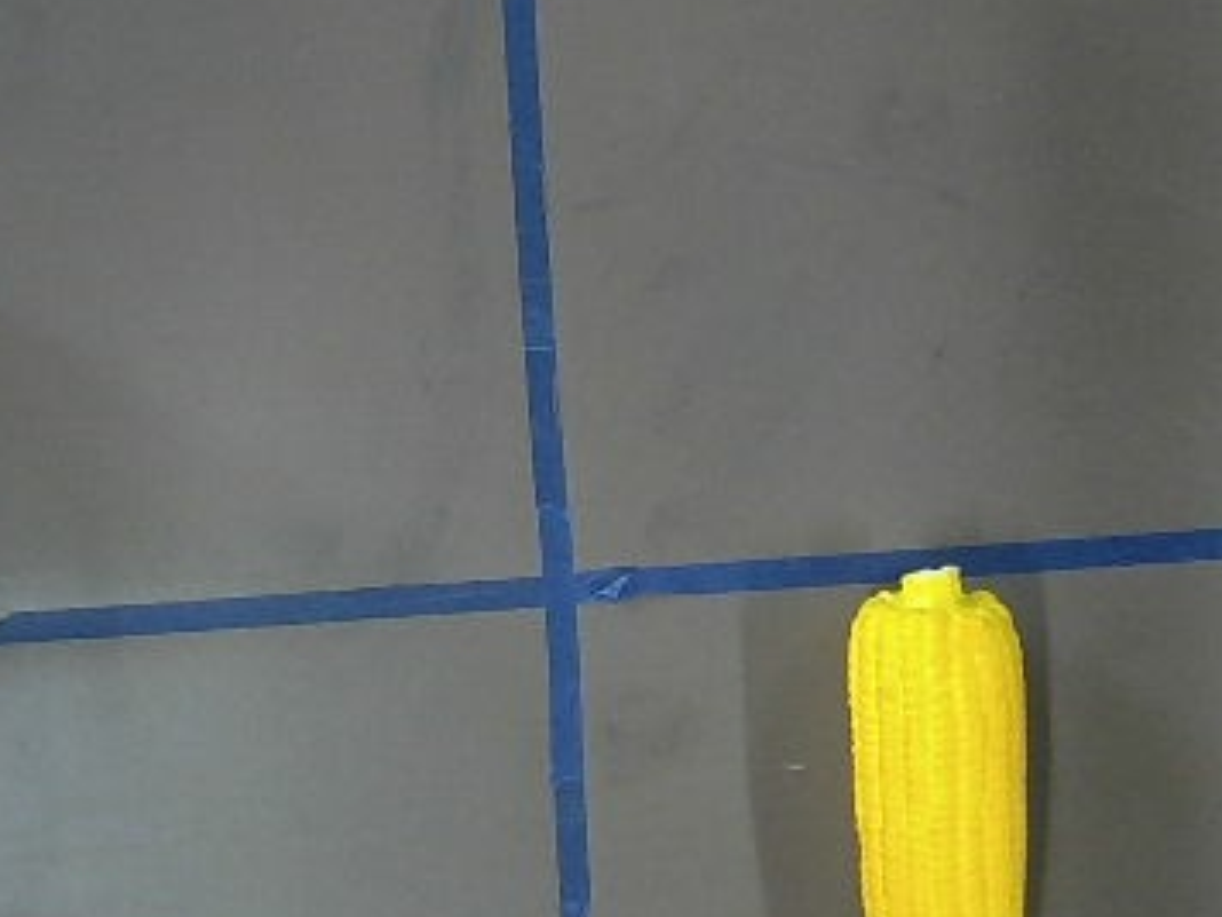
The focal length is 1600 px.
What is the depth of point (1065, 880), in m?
0.510
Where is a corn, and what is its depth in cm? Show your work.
Pixel: (938, 664)
Opposite edges: (863, 870), (1024, 870)
Span in pixels = 1024 - 863 = 161 px
Physical span ≈ 4.6 cm
Depth = focal length * physical span / span in pixels = 1600 * 4.6 / 161 = 45.7 cm
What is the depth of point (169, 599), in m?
0.504
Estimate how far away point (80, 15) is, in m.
0.488
